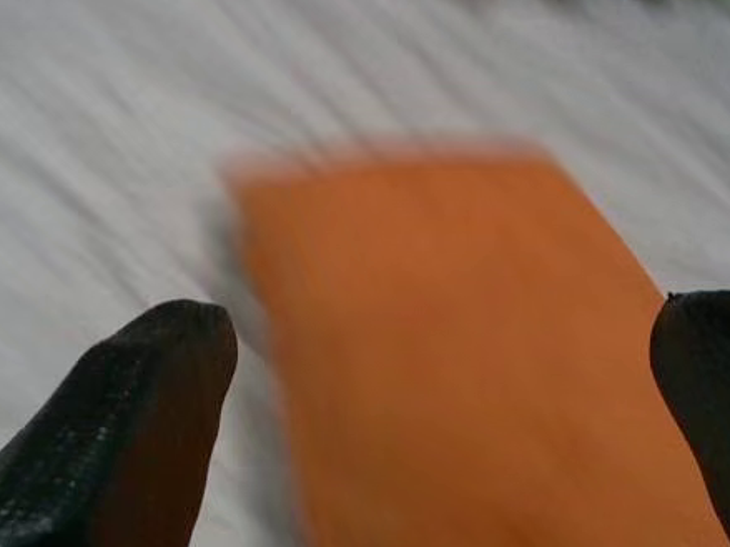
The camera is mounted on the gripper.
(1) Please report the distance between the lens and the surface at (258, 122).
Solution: 0.517 m from the camera.
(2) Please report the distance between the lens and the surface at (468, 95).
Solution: 0.623 m from the camera.
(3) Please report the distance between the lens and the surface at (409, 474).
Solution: 0.249 m from the camera.
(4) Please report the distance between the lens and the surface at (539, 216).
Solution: 0.362 m from the camera.
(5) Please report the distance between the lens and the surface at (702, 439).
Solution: 0.088 m from the camera.
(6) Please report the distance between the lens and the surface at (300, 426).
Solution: 0.294 m from the camera.
